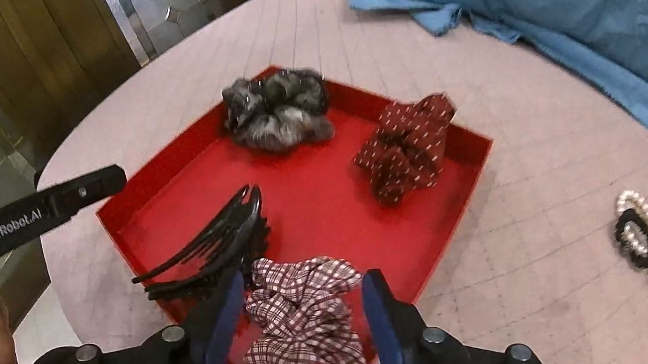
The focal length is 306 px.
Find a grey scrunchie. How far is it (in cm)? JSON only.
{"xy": [276, 111], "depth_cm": 25.1}
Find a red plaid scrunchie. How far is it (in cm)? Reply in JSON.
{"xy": [302, 325], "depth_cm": 14.1}
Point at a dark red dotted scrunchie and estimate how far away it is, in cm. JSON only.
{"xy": [406, 150], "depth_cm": 18.0}
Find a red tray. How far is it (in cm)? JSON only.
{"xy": [186, 170], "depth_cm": 27.7}
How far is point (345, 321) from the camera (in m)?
0.142
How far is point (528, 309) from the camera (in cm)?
15.2
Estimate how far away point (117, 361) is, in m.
0.059
